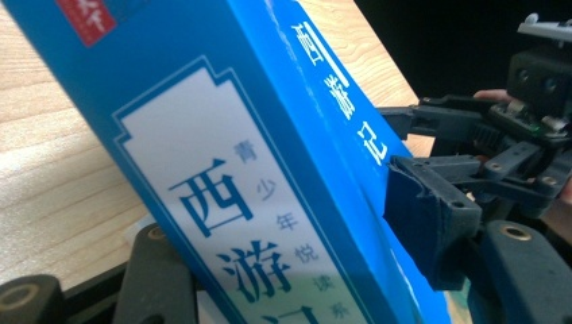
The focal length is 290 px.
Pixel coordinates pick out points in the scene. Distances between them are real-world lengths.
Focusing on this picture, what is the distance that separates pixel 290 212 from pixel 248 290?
0.064 feet

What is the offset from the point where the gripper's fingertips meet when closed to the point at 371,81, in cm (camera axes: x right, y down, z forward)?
(9.1, -10.2, 23.0)

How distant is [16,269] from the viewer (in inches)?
3.33

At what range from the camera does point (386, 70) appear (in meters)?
0.399

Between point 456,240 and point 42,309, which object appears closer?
point 42,309

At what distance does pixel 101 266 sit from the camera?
0.322 ft

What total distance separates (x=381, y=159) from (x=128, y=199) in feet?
0.398

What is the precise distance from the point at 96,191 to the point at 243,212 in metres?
0.075

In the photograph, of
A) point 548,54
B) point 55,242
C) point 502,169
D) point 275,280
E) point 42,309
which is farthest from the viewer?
point 548,54

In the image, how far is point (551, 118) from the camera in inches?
7.00

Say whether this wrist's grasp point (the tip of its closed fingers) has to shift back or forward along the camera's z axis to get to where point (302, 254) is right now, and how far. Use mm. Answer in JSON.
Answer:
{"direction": "back", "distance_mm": 48}

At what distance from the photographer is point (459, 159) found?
152 millimetres

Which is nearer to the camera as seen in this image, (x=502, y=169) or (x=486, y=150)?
(x=502, y=169)

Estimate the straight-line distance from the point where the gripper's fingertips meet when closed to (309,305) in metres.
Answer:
0.051

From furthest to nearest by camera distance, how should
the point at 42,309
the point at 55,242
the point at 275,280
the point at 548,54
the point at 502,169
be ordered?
the point at 548,54
the point at 502,169
the point at 55,242
the point at 275,280
the point at 42,309

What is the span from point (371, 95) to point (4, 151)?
306 mm

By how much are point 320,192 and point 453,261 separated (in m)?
0.043

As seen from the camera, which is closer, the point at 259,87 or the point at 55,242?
the point at 259,87

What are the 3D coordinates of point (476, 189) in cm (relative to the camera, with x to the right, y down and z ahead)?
(9.8, 1.4, 15.0)

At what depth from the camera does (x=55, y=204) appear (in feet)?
0.318

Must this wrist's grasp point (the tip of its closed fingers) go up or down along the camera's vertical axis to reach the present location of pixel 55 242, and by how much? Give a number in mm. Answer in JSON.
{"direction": "down", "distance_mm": 18}

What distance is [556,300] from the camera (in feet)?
0.154

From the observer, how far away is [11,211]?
0.089 meters

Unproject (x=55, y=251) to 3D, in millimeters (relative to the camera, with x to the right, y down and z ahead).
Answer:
(-73, 28, 92)

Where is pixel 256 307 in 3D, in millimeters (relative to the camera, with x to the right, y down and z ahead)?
(-7, 36, 72)

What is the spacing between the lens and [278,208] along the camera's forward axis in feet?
0.202

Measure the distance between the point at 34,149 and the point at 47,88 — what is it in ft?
0.086
